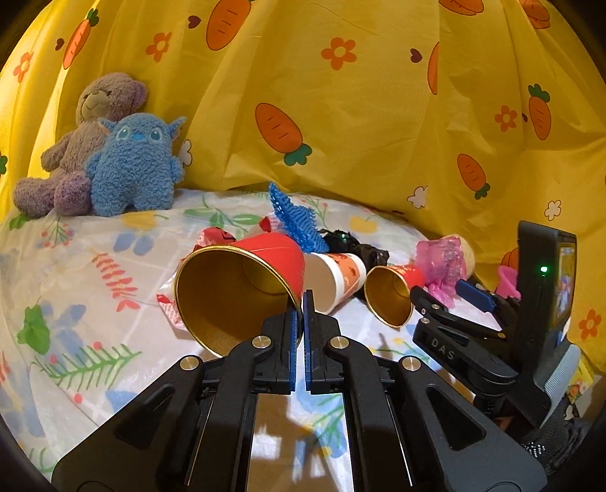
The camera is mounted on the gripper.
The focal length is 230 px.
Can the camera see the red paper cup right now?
Yep
